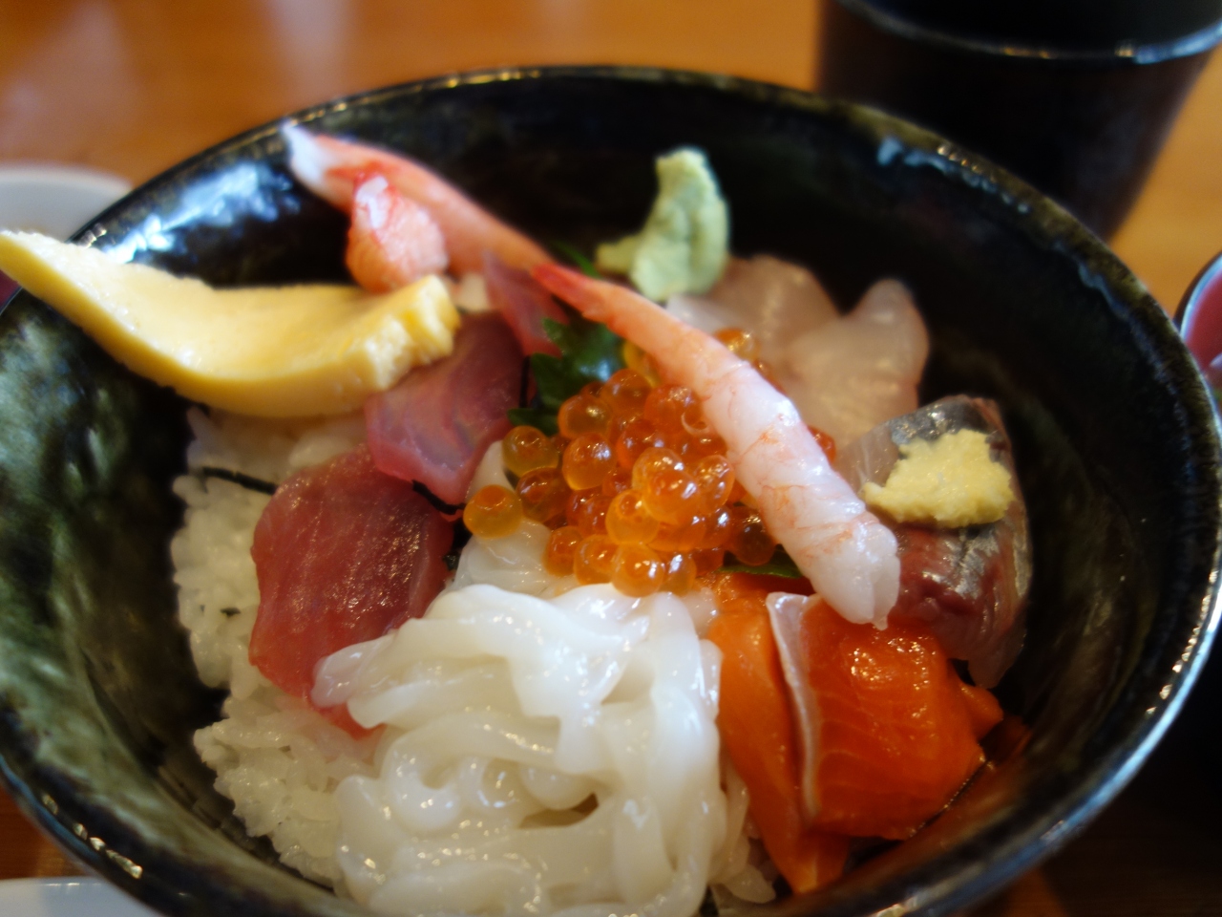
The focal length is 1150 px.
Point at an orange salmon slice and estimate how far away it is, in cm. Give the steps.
Location: (875, 719)
Opposite edges: (799, 597), (932, 817)
Span in the image = √((932 − 799)² + (817 − 597)²) = 257 px
Real span ≈ 3.1 cm
Distance = focal length × real span ÷ span in the image = 1150 × 3.1 ÷ 257 = 13.9 cm
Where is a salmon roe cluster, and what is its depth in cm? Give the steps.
Location: (628, 483)
Opposite edges: (467, 505), (830, 454)
Span in the image = √((830 − 467)² + (505 − 454)²) = 367 px
Real span ≈ 4.9 cm
Distance = focal length × real span ÷ span in the image = 1150 × 4.9 ÷ 367 = 15.4 cm
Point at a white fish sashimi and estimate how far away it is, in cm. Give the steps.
Location: (858, 365)
Opposite edges: (803, 418), (916, 309)
Span in the image = √((916 − 803)² + (418 − 309)²) = 157 px
Real span ≈ 2.5 cm
Distance = focal length × real span ÷ span in the image = 1150 × 2.5 ÷ 157 = 18.3 cm
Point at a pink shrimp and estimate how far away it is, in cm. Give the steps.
Location: (759, 450)
Opposite edges: (554, 265), (894, 604)
Span in the image = √((894 − 554)² + (604 − 265)²) = 480 px
Real span ≈ 6.3 cm
Distance = focal length × real span ÷ span in the image = 1150 × 6.3 ÷ 480 = 15.1 cm
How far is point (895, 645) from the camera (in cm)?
14.2
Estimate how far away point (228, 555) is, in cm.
16.9
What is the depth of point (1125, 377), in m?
0.150
